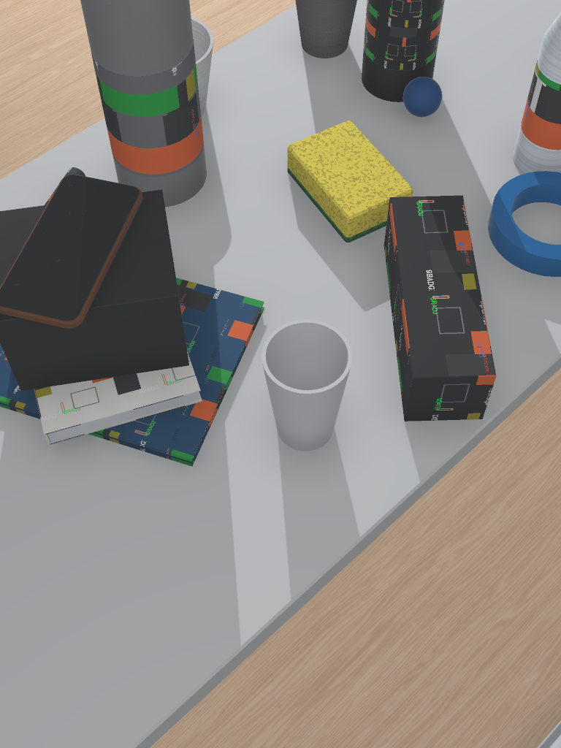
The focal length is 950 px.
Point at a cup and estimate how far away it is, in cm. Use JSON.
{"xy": [306, 368], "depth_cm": 75.4}
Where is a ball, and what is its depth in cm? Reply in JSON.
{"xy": [422, 96], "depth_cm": 95.5}
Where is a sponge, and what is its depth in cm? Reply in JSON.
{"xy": [346, 179], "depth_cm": 88.9}
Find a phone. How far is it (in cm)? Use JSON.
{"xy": [69, 251], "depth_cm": 72.0}
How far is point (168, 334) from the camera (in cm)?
74.2
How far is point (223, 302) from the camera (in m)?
0.84
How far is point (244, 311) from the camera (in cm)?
83.5
